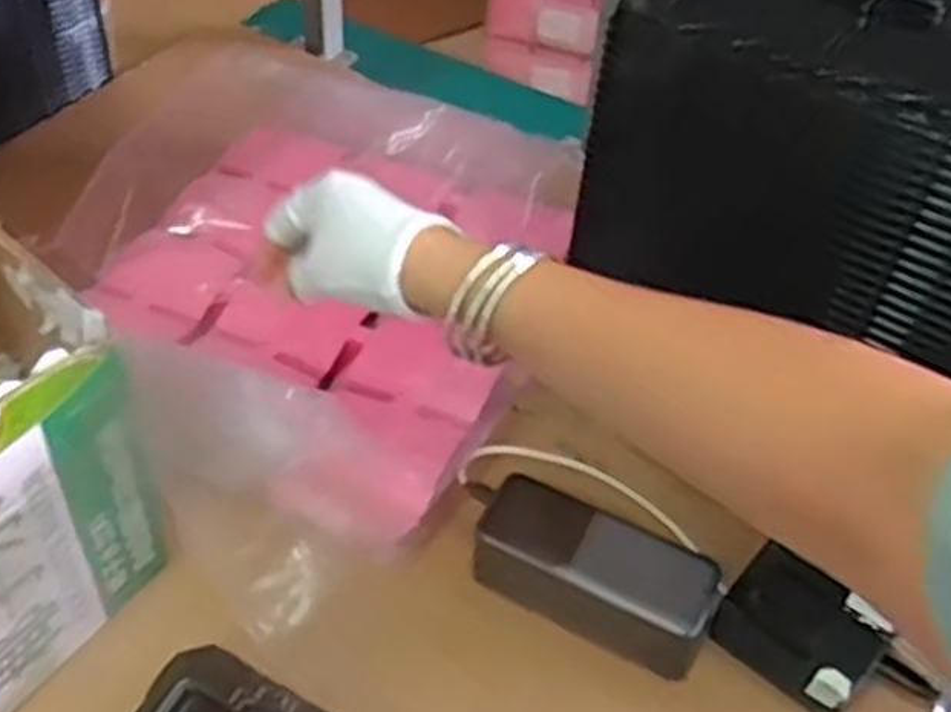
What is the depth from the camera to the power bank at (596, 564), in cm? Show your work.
Edges: (480, 517), (708, 629)
Actual size across the line of sight: about 14.6 cm
Size in the image = sqrt((708 - 480)^2 + (629 - 517)^2) = 254 px
Focal length: about 1060 px
Depth = focal length * actual size / size in the image = 1060 * 14.6 / 254 = 60.9 cm
